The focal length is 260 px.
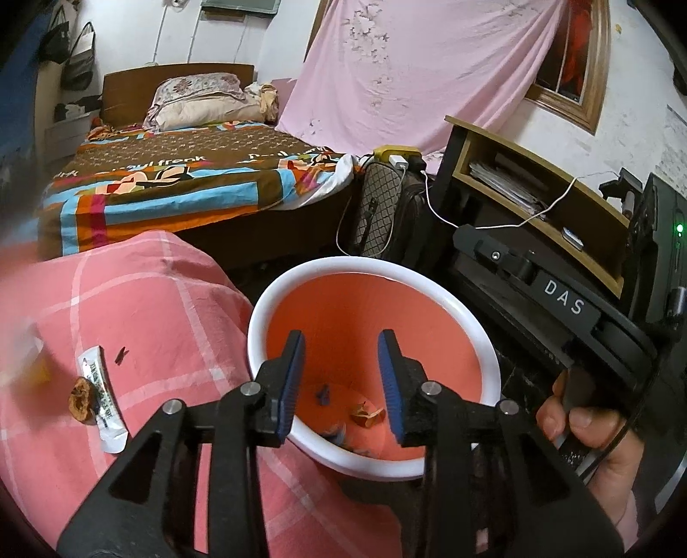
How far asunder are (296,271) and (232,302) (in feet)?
0.276

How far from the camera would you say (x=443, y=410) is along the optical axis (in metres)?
0.066

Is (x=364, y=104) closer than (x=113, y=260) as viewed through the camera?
No

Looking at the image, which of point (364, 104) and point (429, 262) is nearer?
point (429, 262)

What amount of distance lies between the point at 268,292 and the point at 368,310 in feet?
0.546

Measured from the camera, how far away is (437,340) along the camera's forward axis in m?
0.337

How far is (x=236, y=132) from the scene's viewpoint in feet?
4.422

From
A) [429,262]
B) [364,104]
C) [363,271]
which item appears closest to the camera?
[363,271]

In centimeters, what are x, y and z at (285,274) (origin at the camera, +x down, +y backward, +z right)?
(0.0, -29.7, -6.1)

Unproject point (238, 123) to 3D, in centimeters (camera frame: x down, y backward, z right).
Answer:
(-108.4, -158.0, -72.8)

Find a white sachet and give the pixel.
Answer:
(101, 399)

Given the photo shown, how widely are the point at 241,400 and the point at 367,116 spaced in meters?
1.379

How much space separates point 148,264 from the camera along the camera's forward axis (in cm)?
20.0

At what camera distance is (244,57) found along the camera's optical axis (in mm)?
1725

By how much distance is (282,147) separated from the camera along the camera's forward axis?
114.5 centimetres

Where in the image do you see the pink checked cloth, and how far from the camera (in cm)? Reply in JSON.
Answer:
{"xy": [142, 301], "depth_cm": 16.2}

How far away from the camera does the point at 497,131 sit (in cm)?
70.2

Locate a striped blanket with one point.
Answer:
(172, 180)

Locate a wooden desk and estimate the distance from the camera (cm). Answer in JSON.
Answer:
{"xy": [537, 180], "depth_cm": 53.1}

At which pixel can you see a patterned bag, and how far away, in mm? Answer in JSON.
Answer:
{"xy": [378, 215], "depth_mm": 822}

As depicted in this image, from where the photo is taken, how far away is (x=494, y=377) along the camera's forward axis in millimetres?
241

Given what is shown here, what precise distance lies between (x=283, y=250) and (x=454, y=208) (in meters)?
0.523
